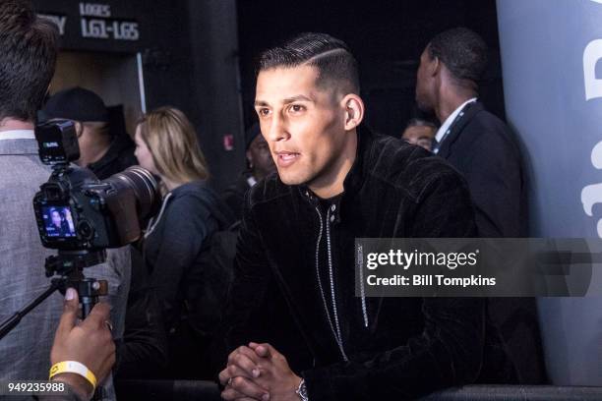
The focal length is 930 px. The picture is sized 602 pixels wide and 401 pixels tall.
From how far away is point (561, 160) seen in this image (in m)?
2.10

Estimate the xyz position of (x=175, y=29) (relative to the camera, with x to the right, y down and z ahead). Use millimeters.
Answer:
(-867, -1180, 6434)

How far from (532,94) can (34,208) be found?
4.12 ft

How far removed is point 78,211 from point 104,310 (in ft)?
0.49

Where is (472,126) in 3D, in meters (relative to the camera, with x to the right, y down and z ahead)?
(0.50, -0.22, 2.71)

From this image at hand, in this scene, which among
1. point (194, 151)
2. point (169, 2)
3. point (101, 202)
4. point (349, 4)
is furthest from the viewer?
point (169, 2)

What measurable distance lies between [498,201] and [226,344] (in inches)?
36.0

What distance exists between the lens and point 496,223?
247 centimetres

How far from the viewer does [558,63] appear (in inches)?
80.5

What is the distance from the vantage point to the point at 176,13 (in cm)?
651

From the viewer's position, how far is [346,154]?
179 cm

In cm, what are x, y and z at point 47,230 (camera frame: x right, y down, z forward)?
(-38, 4, 139)

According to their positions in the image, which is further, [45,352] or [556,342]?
[556,342]

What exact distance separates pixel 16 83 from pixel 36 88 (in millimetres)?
36

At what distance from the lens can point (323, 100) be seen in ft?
5.78

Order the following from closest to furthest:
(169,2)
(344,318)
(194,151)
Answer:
1. (344,318)
2. (194,151)
3. (169,2)

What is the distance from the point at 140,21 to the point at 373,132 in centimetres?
477

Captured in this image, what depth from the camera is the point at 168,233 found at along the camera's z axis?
3.10 m

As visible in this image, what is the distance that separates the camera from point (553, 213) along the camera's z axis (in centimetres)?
217

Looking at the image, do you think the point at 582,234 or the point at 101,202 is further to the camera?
the point at 582,234

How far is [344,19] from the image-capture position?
13.1 ft

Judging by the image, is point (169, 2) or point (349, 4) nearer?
point (349, 4)

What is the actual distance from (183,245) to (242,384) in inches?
55.1
